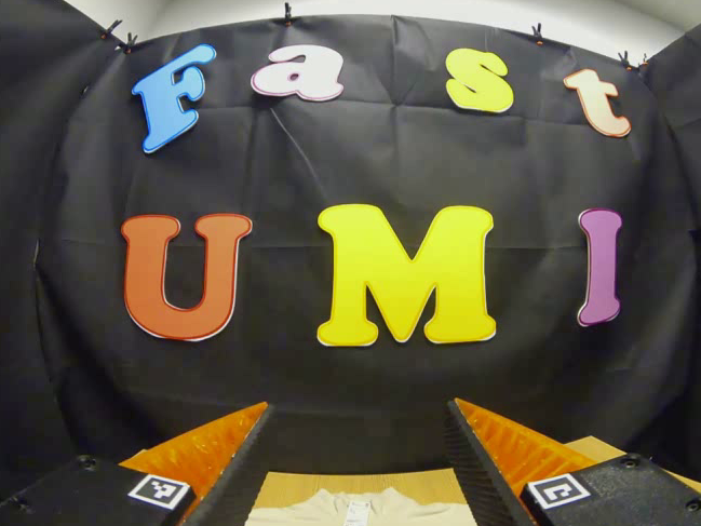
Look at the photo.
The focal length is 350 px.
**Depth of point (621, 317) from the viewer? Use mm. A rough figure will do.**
634 millimeters

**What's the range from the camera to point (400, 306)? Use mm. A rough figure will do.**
623 millimeters

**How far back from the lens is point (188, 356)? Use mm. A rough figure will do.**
627 millimeters

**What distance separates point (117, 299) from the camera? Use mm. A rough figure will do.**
631 millimeters

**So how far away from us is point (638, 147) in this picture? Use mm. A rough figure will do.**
641 millimeters

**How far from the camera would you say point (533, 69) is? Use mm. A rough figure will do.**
695 millimeters

